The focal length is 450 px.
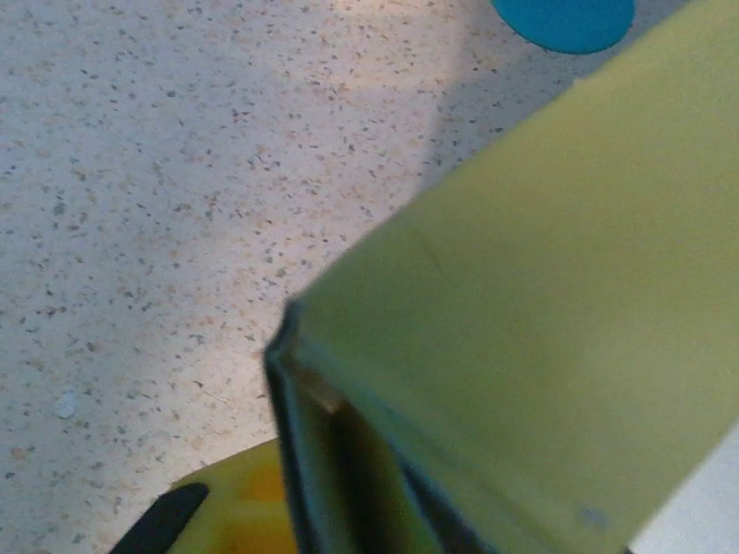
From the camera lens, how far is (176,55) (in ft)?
0.619

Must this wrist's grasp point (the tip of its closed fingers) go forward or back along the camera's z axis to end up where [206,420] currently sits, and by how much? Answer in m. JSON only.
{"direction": "forward", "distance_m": 0.057}

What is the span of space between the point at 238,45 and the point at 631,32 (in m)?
0.187

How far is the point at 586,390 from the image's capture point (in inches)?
5.83

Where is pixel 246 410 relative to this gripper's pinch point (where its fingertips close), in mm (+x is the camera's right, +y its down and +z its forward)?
(-43, 11, 59)

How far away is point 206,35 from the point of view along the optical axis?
193 mm

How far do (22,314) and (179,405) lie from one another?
64mm

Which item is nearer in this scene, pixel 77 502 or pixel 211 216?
pixel 77 502

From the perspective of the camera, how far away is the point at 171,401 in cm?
15.1

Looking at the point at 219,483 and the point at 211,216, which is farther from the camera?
the point at 211,216

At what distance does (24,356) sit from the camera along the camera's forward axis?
0.150 m

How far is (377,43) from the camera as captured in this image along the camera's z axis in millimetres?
201

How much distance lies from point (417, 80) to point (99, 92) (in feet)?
0.434

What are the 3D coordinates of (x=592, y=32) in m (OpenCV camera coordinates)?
(0.107, -0.117, 0.214)

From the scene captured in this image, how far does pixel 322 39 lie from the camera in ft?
0.651

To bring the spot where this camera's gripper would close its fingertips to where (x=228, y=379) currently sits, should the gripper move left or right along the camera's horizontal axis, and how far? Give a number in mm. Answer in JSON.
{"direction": "left", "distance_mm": 50}

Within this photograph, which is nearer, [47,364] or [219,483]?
[219,483]

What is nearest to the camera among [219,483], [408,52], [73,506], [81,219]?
[219,483]

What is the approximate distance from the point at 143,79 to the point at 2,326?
109mm

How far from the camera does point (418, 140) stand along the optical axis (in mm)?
189

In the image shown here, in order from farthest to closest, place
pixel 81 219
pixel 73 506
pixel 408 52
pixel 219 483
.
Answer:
1. pixel 408 52
2. pixel 81 219
3. pixel 73 506
4. pixel 219 483

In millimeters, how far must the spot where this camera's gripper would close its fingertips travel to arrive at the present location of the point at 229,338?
84

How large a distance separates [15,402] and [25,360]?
1.3cm

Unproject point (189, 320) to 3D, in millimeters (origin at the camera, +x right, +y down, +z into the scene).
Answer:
(-64, 16, 159)

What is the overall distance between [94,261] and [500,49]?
195 mm

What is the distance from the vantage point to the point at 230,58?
0.191 metres

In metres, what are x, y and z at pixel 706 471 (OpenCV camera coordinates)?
(0.122, 0.071, 0.162)
